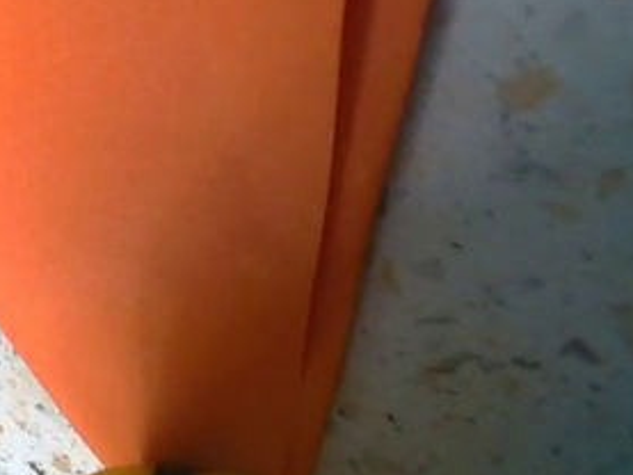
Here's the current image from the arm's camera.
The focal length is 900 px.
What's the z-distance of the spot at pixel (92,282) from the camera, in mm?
Close to 80 mm.

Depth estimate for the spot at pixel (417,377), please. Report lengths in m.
The spot at pixel (417,377) sits about 0.074 m away.

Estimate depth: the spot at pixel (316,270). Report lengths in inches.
That's 2.8 in.

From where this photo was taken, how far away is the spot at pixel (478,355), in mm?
The camera is 70 mm from the spot at pixel (478,355).

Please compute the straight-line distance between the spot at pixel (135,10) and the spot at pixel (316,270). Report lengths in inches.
approx 0.9 in

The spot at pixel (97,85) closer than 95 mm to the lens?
Yes.

